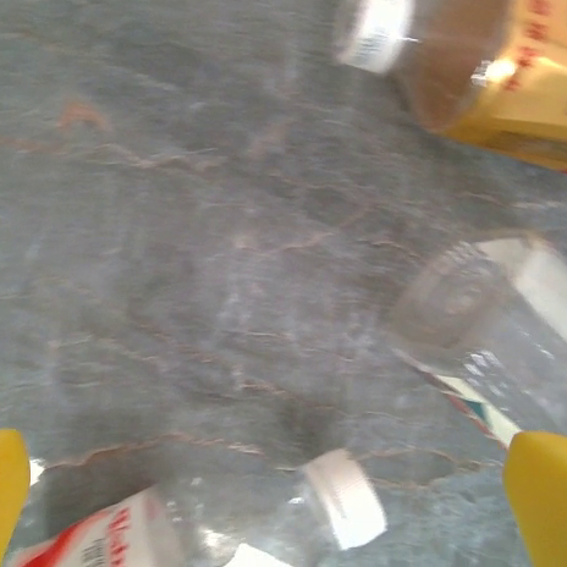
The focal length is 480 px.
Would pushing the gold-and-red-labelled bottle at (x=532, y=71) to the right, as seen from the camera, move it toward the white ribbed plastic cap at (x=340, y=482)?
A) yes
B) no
B
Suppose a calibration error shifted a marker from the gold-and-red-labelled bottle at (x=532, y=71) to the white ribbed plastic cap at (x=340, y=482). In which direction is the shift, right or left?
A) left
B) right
A
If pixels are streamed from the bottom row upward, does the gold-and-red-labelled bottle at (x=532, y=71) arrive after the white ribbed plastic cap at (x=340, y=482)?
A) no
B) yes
B
